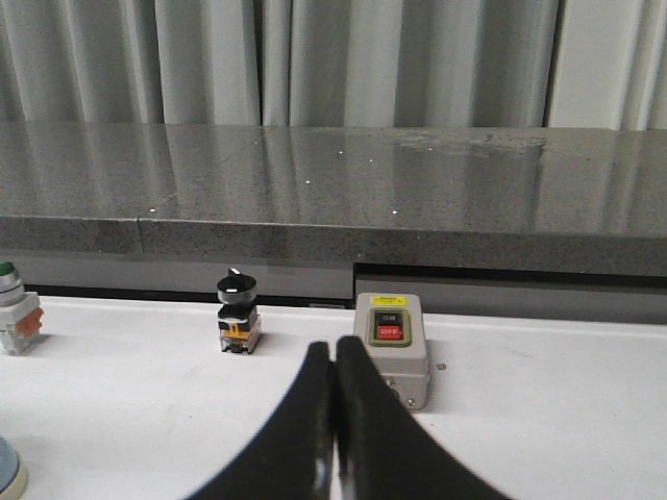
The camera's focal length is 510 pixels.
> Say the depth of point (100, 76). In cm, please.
114.4
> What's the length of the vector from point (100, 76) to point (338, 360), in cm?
122.2
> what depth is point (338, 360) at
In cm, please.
10.0
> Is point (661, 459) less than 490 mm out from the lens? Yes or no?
yes
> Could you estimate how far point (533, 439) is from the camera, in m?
0.371
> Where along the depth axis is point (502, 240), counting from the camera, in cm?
48.8
